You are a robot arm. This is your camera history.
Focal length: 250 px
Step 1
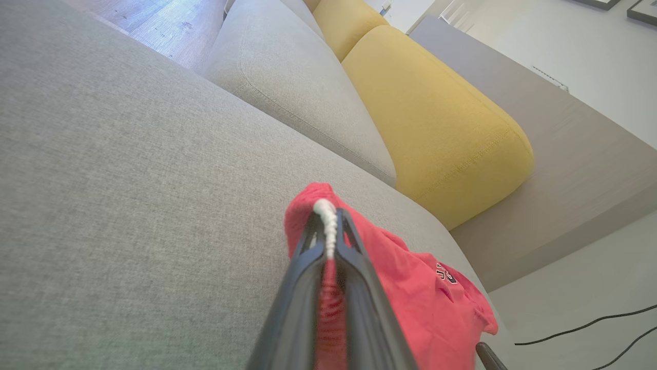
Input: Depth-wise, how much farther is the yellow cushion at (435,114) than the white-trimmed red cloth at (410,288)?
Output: about 623 millimeters
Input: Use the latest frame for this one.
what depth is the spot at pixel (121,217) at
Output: about 137 millimeters
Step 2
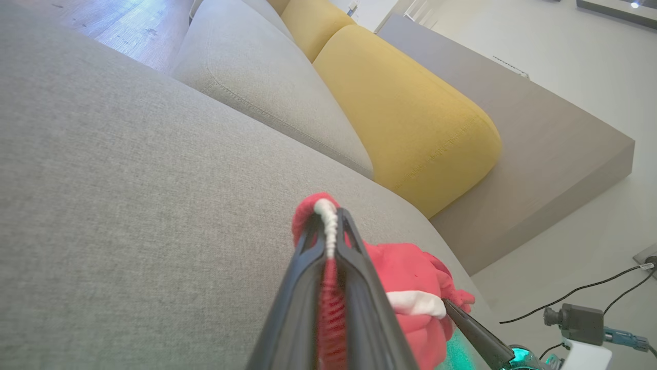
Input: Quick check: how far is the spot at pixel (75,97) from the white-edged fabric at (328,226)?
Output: about 217 millimeters
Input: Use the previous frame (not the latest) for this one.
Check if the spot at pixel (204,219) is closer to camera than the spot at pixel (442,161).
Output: yes
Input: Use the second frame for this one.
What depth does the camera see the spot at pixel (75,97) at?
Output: about 171 millimeters
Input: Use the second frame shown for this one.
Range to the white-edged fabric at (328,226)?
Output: about 86 millimeters
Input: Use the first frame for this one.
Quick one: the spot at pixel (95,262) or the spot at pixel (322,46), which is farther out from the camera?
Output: the spot at pixel (322,46)
